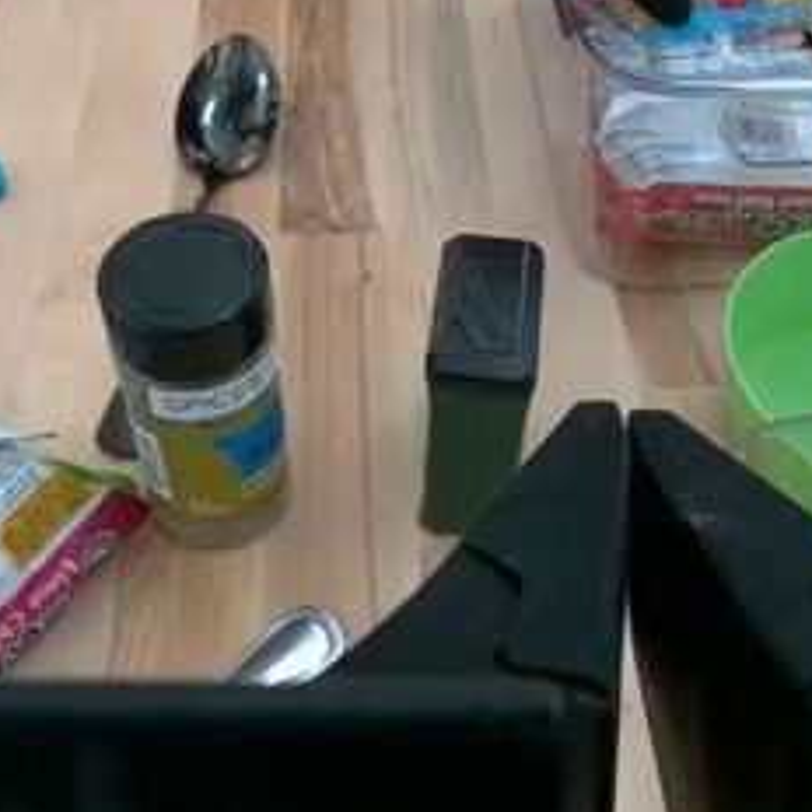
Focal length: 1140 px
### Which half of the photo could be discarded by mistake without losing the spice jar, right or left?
Right.

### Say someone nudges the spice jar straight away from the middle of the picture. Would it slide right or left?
Left.

